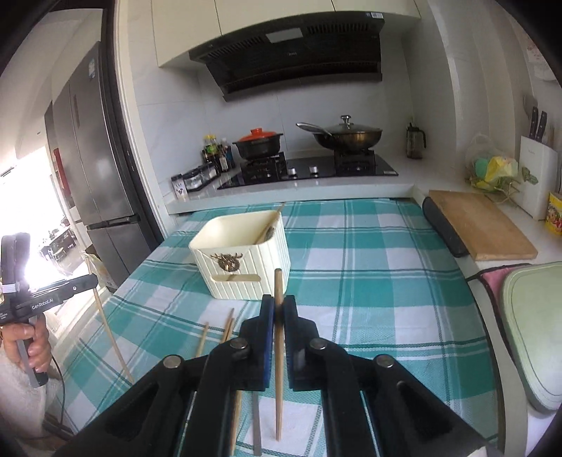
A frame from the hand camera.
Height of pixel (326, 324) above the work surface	0 millimeters
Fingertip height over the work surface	197 millimeters
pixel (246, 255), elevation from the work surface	105 millimeters
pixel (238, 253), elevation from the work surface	111 millimeters
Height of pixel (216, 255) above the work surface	109 millimeters
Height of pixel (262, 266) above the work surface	81 millimeters
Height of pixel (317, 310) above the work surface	0 millimeters
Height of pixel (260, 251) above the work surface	112 millimeters
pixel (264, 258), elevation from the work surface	97 millimeters
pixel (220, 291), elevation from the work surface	24 millimeters
